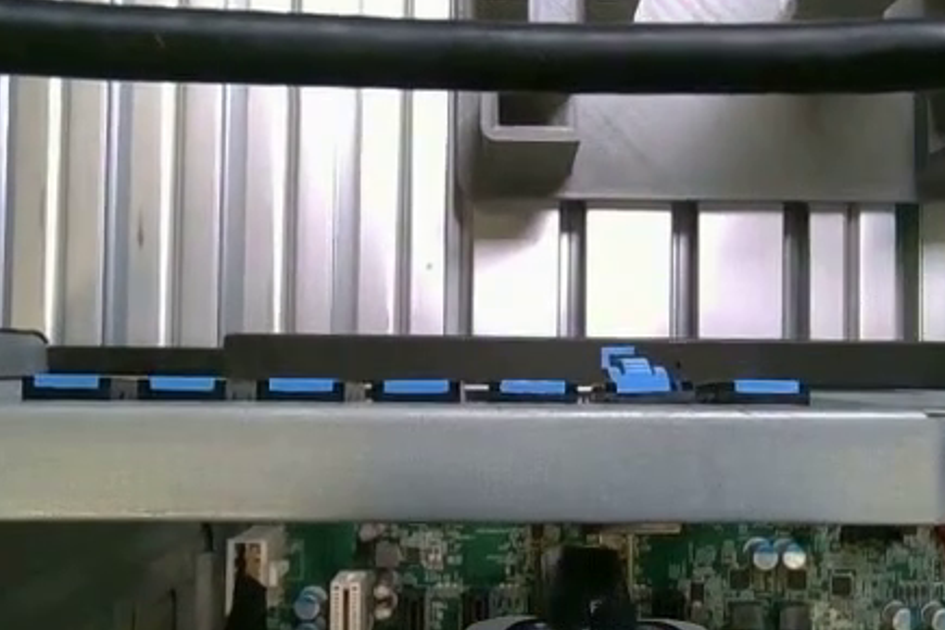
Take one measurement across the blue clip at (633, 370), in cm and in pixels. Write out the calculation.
True size ≈ 1.1 cm
Edge pixels: (605, 370), (663, 370)
Size in pixels = 663 - 605 = 58 px
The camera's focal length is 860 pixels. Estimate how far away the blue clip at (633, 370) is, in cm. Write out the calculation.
Distance = focal length × true size / size in pixels = 860 × 1.1 / 58 = 16.3 cm
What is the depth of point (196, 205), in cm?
29.6
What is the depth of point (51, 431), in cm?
12.4
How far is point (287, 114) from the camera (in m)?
0.30
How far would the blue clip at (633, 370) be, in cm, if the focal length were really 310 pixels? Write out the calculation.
Distance = focal length × true size / size in pixels = 310 × 1.1 / 58 = 5.9 cm
